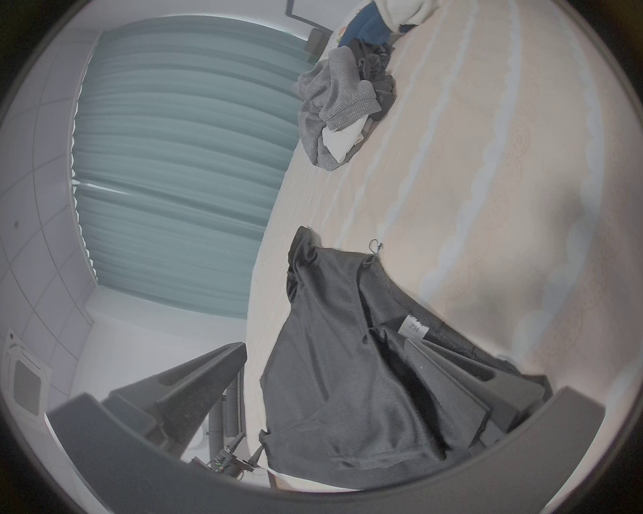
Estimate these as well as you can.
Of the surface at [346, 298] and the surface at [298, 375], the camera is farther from the surface at [298, 375].
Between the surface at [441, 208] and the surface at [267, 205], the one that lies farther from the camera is the surface at [267, 205].
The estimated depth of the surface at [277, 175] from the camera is one hundred forty-one centimetres.
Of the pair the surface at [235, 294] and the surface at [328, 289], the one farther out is the surface at [235, 294].
